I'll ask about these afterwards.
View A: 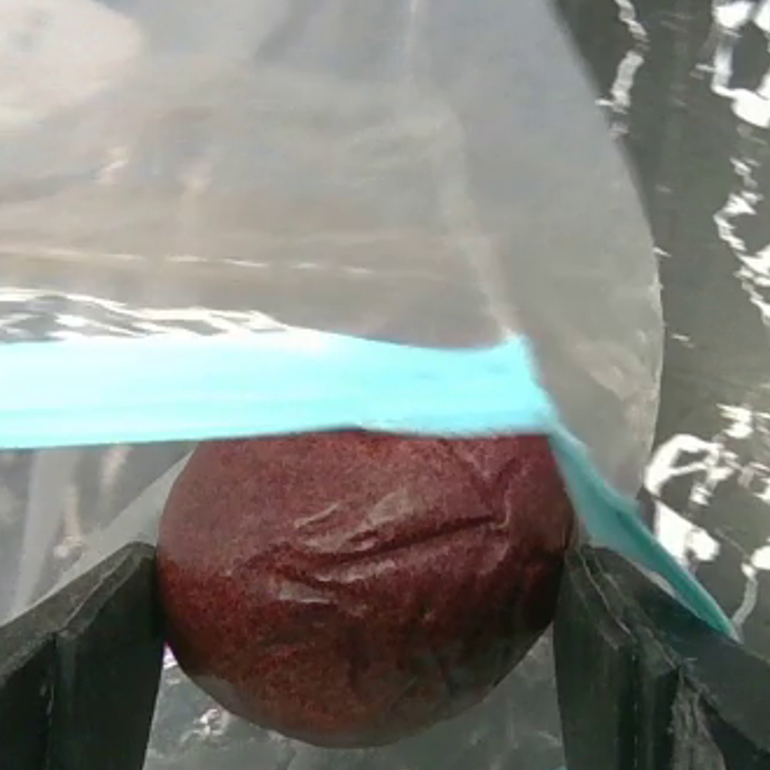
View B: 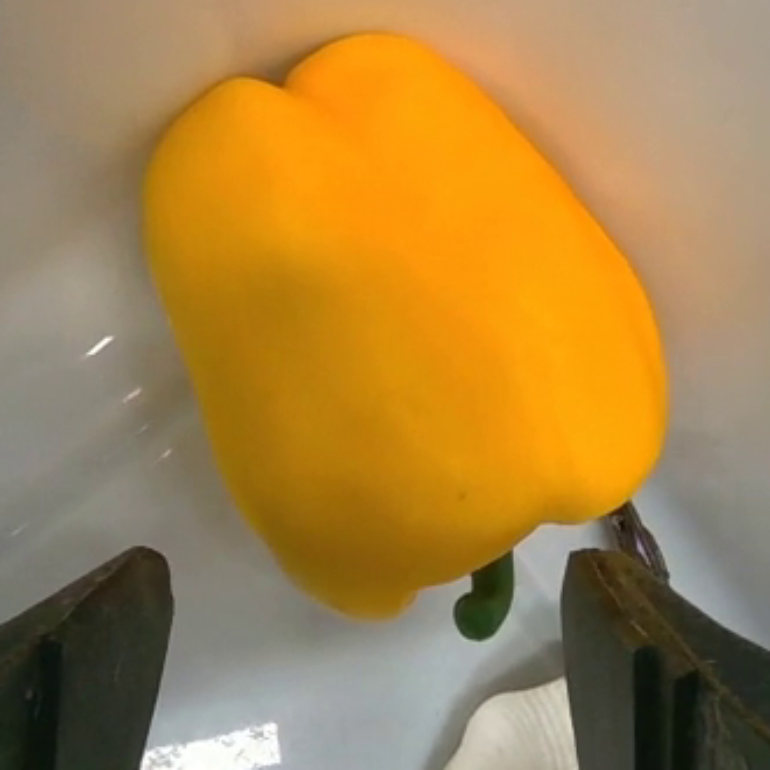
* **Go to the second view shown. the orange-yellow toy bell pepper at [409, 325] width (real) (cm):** 6.9
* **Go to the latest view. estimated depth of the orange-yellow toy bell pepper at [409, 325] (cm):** 14.4
